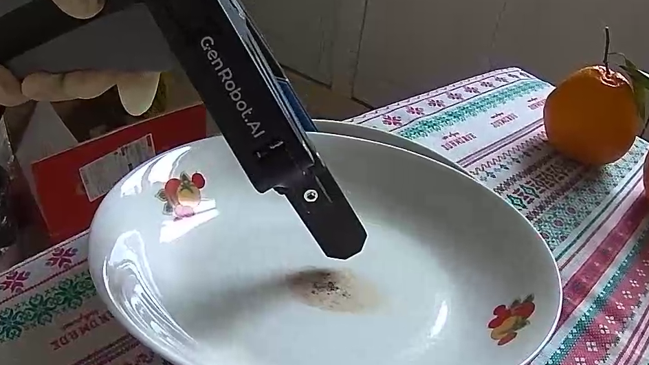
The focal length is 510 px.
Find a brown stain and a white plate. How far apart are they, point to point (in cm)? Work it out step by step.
Brown stain: pixel (324, 288), depth: about 18.2 cm
White plate: pixel (205, 267), depth: about 18.2 cm
Gap in the image plane: about 4.4 cm
Depth gap = 18.2 - 18.2 = 0.0 cm
Straight-line distance = sqrt(gap in the image plane^2 + depth gap^2) = sqrt(4.4^2 + 0.0^2) = 4.4 cm
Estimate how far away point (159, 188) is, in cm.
18.9
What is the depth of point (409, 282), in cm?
19.0
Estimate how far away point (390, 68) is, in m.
1.26
